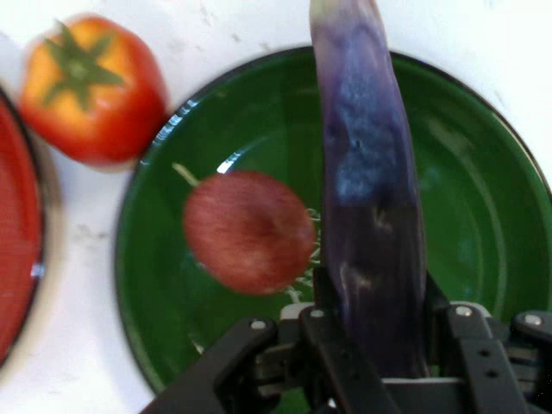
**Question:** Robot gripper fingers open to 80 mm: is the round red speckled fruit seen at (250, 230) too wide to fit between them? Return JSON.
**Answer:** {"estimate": false}

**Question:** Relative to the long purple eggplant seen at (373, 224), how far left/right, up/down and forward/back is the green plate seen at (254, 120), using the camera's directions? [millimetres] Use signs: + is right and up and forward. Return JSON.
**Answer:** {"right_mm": -42, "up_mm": 54, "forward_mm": 136}

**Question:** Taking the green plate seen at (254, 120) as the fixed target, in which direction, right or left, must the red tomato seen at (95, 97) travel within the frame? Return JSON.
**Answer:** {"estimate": "right"}

